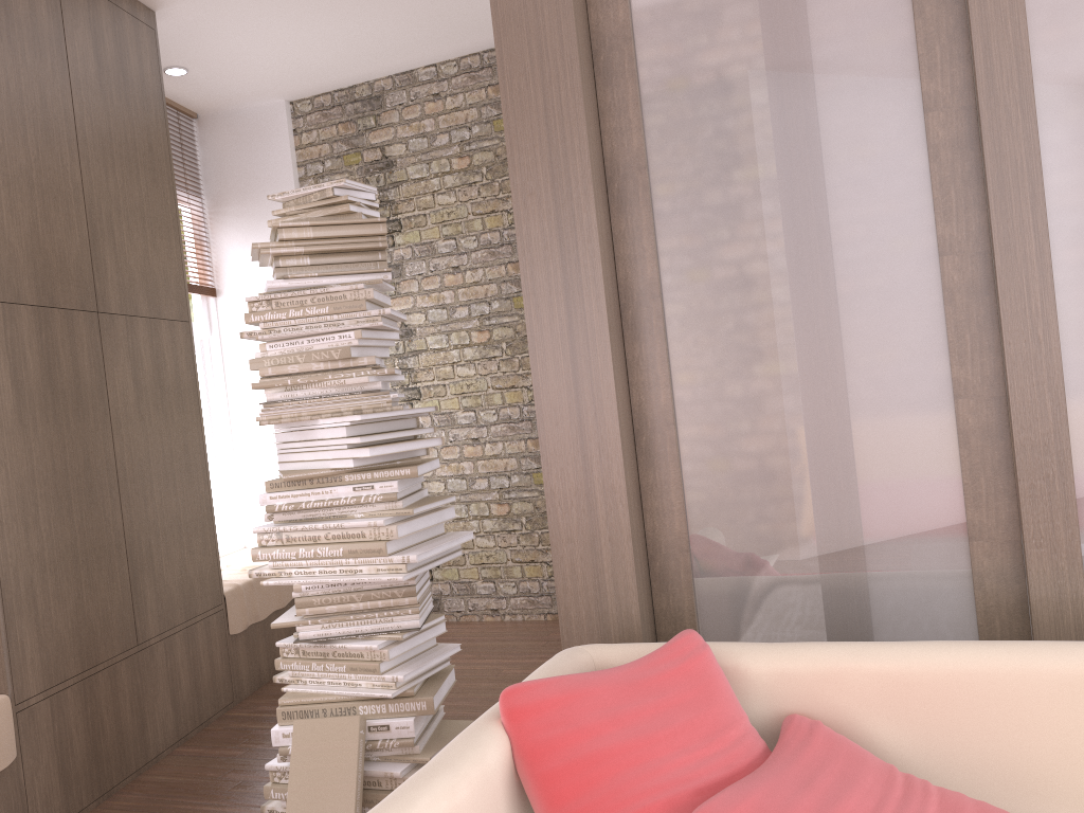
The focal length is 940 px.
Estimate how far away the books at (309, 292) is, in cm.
321.6
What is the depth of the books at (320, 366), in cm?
322.7
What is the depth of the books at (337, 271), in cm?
324.4
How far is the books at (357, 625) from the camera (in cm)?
319.1
